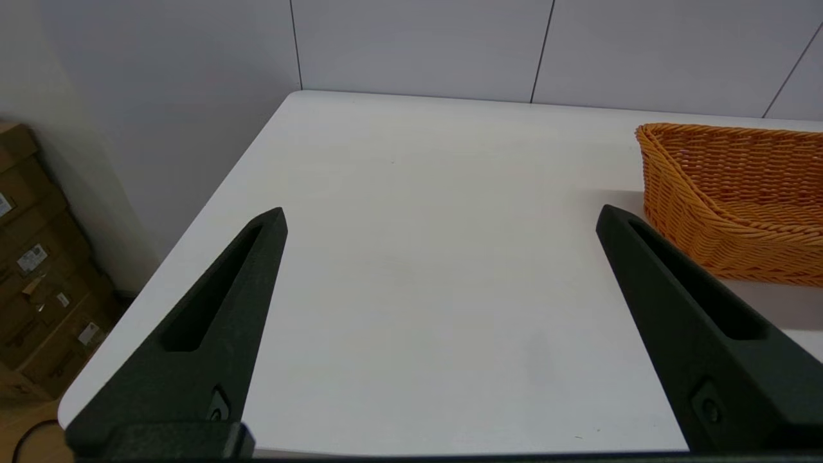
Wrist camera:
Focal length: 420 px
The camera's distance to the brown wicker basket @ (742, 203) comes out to 48.7 centimetres.
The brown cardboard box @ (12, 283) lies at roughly 87.8 centimetres from the camera.
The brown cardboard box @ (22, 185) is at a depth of 87.3 centimetres.
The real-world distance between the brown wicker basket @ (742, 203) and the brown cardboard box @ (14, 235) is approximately 129.8 centimetres.
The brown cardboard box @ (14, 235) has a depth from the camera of 87.1 centimetres.
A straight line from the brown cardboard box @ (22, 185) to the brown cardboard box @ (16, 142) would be 9.1 centimetres long.
